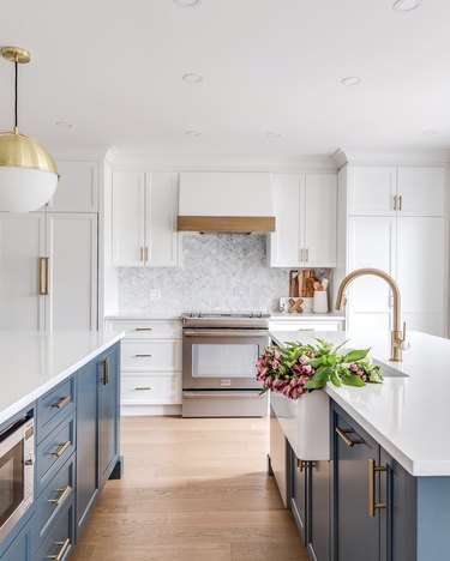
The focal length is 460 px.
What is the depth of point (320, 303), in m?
4.586
